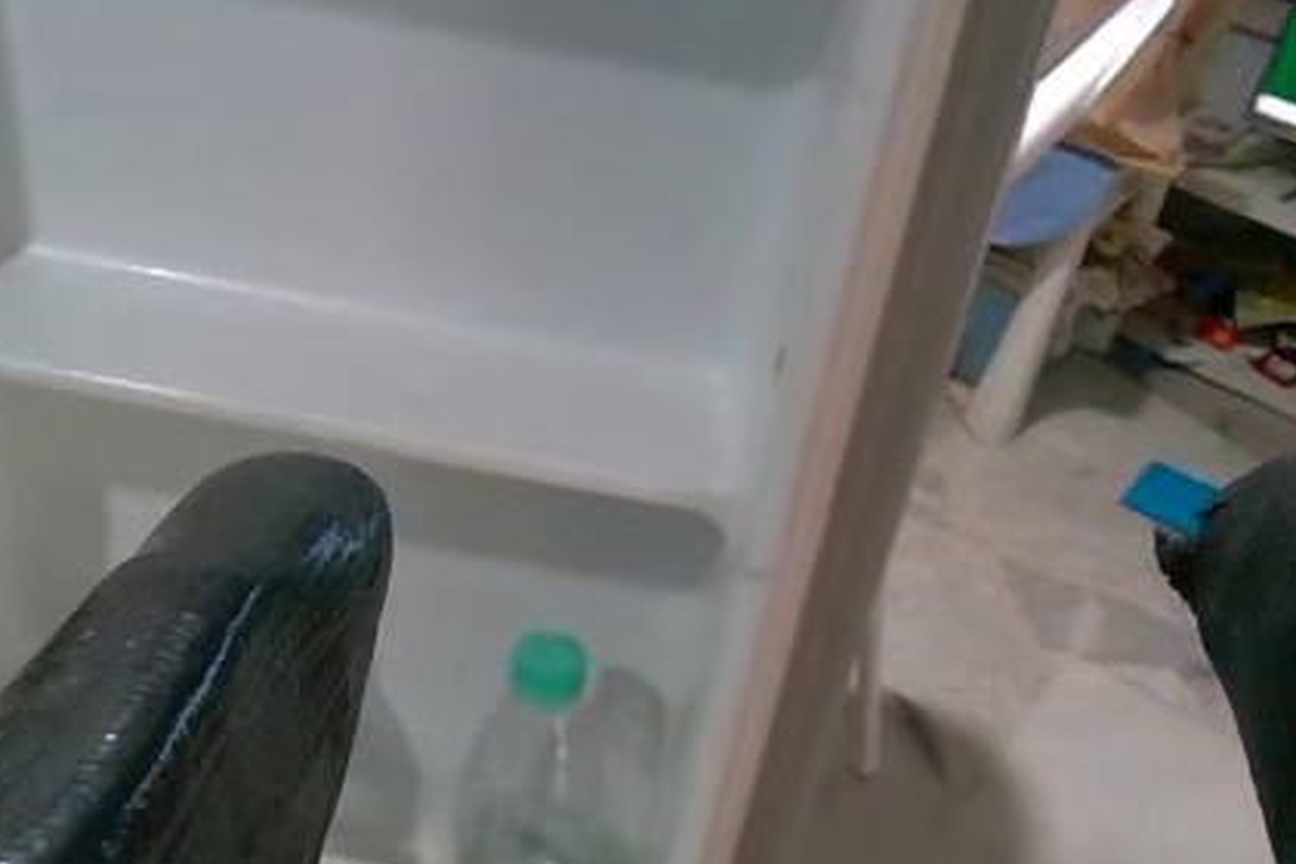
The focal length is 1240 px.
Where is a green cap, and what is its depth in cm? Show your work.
Position in the image: (547, 664)
Edges: (510, 672), (587, 672)
Span in the image = 587 − 510 = 77 px
Real span ≈ 3.1 cm
Distance from the camera = focal length × real span / span in the image = 1240 × 3.1 / 77 = 49.9 cm
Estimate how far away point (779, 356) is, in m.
0.37
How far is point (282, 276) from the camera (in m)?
0.43
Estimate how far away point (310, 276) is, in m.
0.43
